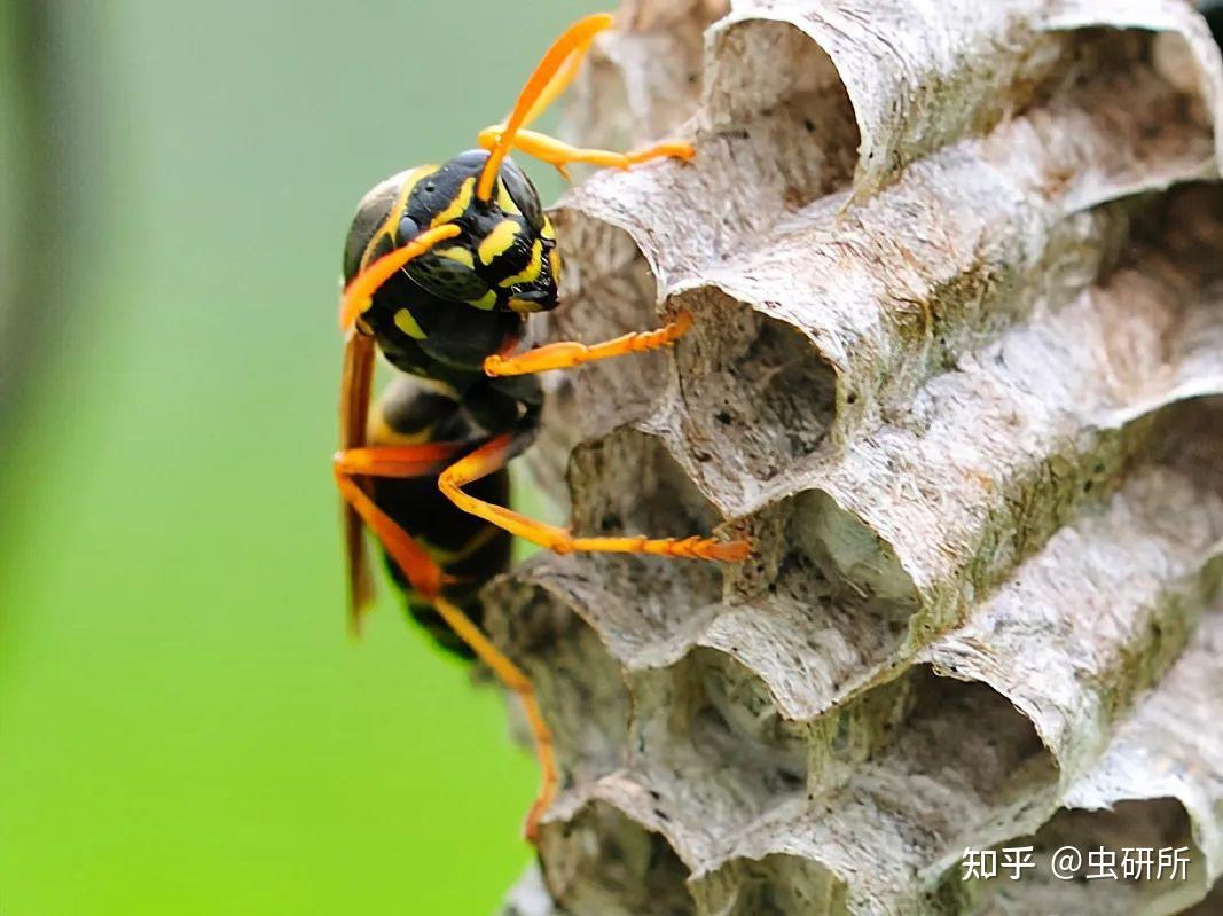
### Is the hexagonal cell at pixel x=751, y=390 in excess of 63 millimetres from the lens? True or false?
False.

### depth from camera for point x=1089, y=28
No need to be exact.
42 millimetres.

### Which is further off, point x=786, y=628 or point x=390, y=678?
Point x=390, y=678.

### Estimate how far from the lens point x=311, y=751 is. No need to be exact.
61 millimetres.

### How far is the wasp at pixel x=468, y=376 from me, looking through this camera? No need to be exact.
47 millimetres.

